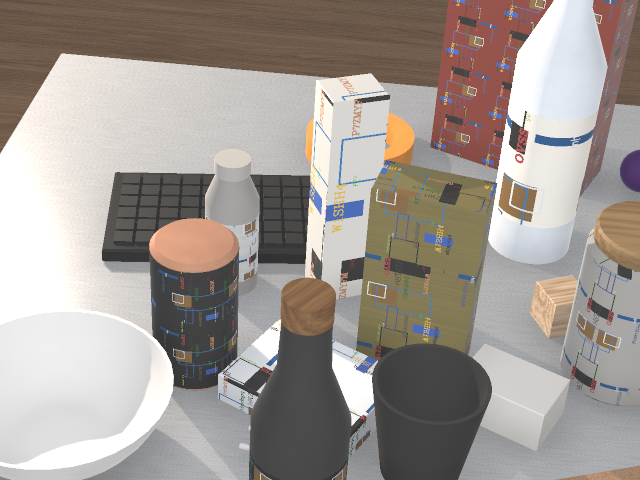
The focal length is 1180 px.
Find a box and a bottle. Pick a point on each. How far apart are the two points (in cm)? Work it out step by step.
Box: pixel (423, 258), depth: about 88.3 cm
Bottle: pixel (236, 209), depth: about 96.4 cm
Difference across the image: about 15.0 cm
Depth difference = 96.4 - 88.3 = 8.1 cm
Total distance = sqrt(difference across the image^2 + depth difference^2) = sqrt(15.0^2 + 8.1^2) = 17.0 cm
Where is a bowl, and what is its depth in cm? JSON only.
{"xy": [77, 393], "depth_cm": 89.9}
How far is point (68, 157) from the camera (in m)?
1.18
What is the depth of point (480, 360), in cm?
90.7
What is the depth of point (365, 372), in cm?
90.5
